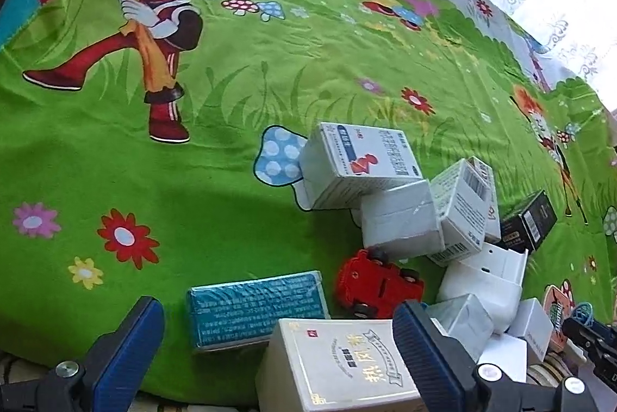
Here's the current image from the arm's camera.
Estimate the teal box near 255,317's real width, not how big it looks in the image. Measure in centimetres. Just the number. 3.1
Measure the red toy car near 375,282 to the teal box near 255,317, straight line. Measure in centimetres. Just the number. 7.0
Report the depth value at the cream box near 337,382. Measure in centimetres. Just the number. 11.6
Give the depth of the red toy car relative to the camera. Measure in centimetres. Just the number. 17.6
